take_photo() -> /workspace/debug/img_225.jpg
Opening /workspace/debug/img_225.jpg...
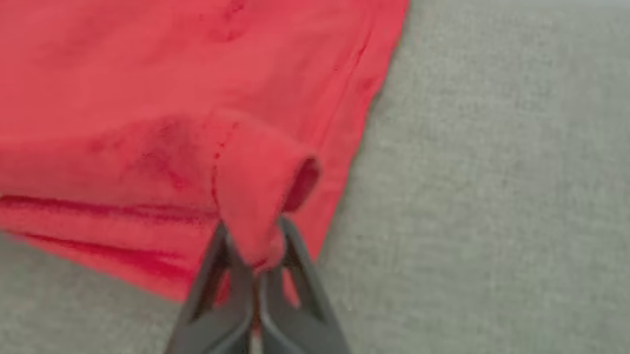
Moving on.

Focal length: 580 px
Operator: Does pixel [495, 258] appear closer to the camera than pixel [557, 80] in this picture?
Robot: Yes.
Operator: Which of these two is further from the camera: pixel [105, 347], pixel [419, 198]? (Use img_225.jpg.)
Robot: Pixel [419, 198].
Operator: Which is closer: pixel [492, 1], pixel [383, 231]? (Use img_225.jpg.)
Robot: Pixel [383, 231].
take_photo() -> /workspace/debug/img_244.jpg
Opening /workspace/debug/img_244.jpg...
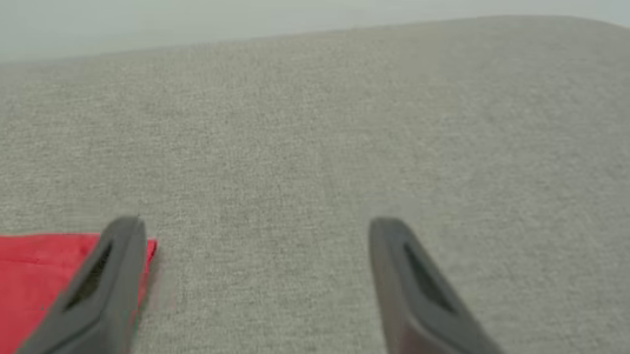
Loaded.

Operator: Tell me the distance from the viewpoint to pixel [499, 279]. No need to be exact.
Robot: Approximately 9 in.
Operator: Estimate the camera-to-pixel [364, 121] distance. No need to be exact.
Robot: Approximately 12 in.
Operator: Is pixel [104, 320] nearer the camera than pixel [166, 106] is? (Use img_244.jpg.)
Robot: Yes.
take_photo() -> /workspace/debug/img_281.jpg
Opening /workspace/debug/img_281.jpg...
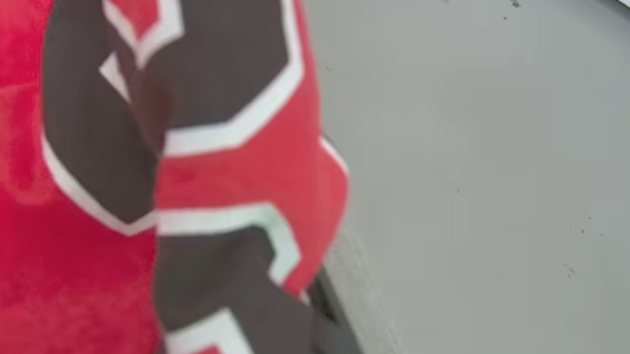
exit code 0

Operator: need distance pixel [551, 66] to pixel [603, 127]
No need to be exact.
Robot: Approximately 4 in.
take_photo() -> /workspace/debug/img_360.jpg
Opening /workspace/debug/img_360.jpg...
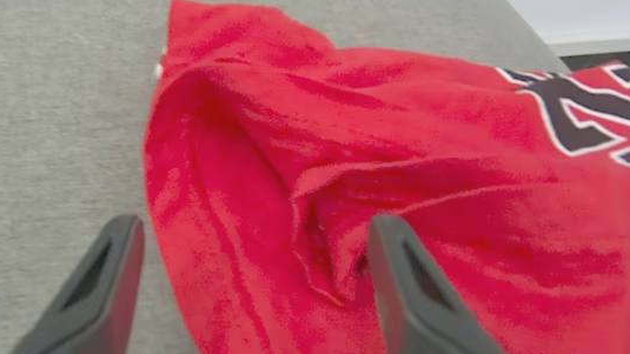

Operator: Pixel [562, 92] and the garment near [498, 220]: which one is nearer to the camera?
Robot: The garment near [498, 220].
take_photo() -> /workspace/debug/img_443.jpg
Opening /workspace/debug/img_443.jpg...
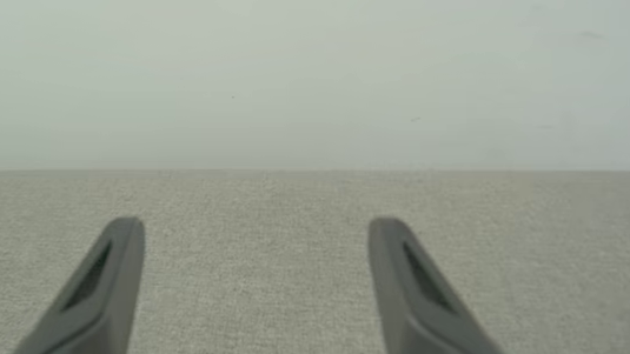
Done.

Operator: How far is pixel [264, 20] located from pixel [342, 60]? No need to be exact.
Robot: Approximately 4 in.
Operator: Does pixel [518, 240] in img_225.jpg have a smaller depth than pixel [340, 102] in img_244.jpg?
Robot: Yes.
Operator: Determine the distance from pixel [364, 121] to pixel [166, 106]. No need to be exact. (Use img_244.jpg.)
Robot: Approximately 4 in.
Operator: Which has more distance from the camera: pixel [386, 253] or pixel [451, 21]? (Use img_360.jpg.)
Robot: Pixel [451, 21].
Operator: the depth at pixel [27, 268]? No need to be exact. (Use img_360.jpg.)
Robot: Approximately 6 in.
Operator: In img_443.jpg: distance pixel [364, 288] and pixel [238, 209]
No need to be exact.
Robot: Approximately 5 in.
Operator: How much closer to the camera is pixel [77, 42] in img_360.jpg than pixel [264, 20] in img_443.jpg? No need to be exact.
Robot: 15 in.
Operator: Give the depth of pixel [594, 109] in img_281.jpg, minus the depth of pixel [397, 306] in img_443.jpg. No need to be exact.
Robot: 23 in.
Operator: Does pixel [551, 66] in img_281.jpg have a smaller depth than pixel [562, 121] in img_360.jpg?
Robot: No.
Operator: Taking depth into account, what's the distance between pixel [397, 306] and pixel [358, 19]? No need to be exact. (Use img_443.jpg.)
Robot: Approximately 22 in.
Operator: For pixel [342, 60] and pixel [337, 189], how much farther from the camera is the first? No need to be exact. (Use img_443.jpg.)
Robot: Approximately 6 in.
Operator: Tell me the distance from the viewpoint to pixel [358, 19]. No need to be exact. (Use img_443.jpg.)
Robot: Approximately 24 in.
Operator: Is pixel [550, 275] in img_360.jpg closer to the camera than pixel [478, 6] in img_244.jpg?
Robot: Yes.
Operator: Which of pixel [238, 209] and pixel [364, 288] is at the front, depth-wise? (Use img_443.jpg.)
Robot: Pixel [364, 288].
